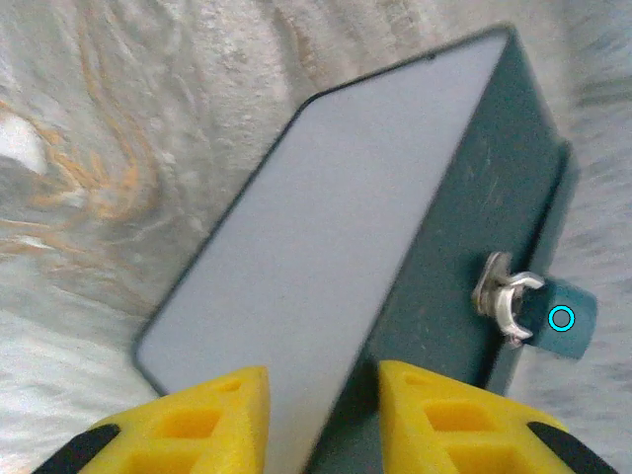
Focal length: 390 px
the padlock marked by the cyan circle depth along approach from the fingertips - 30 millimeters
